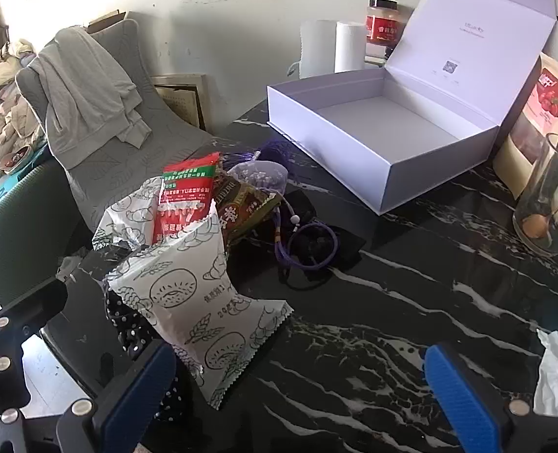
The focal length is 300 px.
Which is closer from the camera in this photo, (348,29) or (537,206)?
(537,206)

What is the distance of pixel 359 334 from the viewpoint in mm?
200

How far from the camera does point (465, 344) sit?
7.21 inches

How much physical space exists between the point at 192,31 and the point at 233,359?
996mm

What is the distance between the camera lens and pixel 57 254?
830 millimetres

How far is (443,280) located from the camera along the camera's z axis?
0.734ft

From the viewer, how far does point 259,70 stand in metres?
0.81

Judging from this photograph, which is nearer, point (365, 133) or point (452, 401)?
point (452, 401)

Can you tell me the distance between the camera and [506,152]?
0.30 meters

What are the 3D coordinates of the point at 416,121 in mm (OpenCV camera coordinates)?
(207, -166, 408)

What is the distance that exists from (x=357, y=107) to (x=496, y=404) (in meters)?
0.46

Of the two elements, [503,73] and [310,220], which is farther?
[503,73]

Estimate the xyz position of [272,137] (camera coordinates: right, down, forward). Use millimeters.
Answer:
(-9, -120, 391)

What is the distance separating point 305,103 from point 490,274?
33.5cm

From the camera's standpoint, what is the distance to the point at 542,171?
0.685 feet

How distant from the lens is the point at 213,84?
36.30 inches

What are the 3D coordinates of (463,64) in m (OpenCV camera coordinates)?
(0.264, -0.250, 0.335)

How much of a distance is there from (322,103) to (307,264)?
0.990 ft

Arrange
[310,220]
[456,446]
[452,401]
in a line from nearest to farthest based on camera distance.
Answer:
[452,401] → [456,446] → [310,220]

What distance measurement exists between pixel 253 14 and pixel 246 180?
2.266 feet

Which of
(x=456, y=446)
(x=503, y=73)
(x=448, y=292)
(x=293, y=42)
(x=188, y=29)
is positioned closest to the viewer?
(x=456, y=446)

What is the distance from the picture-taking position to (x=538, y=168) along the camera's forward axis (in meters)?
0.21

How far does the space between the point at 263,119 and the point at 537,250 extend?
400mm
